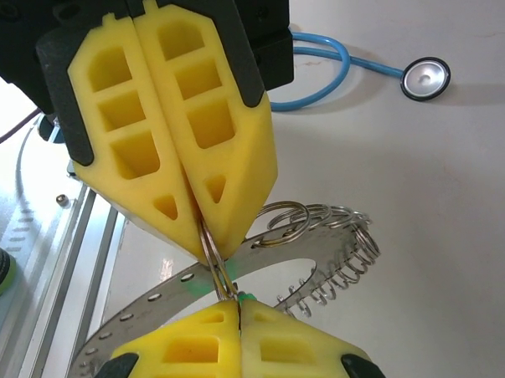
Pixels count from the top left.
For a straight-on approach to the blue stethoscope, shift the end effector 19.4 centimetres to the right and 3.3 centimetres up.
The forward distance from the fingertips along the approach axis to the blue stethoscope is 29.3 centimetres.
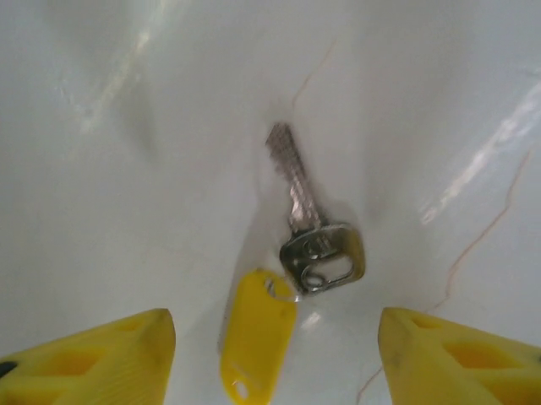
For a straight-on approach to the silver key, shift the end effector 1.4 centimetres to the right and 1.9 centimetres up.
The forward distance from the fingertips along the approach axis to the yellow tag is 0.8 centimetres.
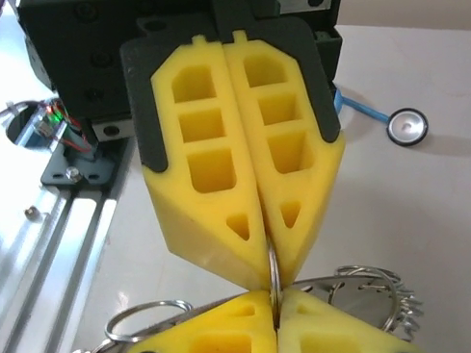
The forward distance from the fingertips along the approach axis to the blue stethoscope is 34.5 centimetres.
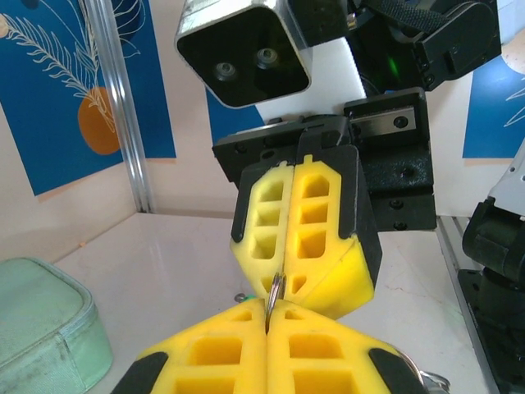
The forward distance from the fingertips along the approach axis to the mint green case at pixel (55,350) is 14.7 centimetres.
